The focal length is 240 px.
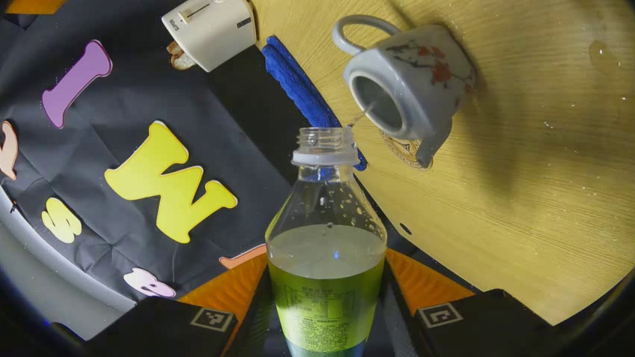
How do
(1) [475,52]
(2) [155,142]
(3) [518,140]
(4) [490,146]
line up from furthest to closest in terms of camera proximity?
1. (2) [155,142]
2. (4) [490,146]
3. (3) [518,140]
4. (1) [475,52]

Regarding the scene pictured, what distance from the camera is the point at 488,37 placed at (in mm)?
76

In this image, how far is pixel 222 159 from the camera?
1.790ft

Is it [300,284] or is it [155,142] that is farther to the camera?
[155,142]

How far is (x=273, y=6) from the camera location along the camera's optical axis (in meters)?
0.240

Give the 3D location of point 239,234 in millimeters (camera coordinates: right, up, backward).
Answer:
(-217, -182, -630)

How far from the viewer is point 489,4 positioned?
0.057 meters

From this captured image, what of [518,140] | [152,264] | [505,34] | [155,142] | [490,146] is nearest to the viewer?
[505,34]

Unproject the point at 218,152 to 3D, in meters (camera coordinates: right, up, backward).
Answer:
(-0.239, 0.067, -0.538)

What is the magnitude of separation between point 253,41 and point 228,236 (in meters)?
0.565

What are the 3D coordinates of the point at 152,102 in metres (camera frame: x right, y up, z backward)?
(-0.411, 0.200, -0.461)

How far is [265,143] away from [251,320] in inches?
20.23

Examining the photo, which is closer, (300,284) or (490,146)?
(300,284)

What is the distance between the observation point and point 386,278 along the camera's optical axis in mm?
106

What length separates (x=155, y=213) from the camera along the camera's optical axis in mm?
559

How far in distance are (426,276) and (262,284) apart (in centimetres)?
7.8

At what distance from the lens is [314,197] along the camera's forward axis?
10.3cm

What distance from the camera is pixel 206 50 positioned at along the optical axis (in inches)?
12.97

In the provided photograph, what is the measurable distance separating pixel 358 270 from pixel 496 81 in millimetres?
132

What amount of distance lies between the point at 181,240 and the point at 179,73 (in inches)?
20.23

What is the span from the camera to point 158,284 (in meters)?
0.649

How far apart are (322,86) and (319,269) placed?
32.5 cm

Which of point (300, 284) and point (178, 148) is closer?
point (300, 284)
